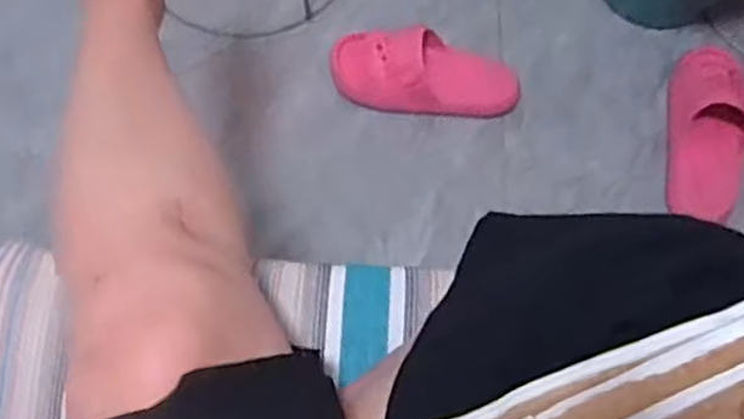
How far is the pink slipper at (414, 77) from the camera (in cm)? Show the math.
Edge pixels: (330, 64), (517, 76)
Physical size across the line of sight ≈ 26.9 cm
Apparent size = √((517 − 330)² + (76 − 64)²) = 187 px
Focal length ≈ 770 px
Distance from the camera = focal length × physical size / apparent size = 770 × 26.9 / 187 = 110.8 cm
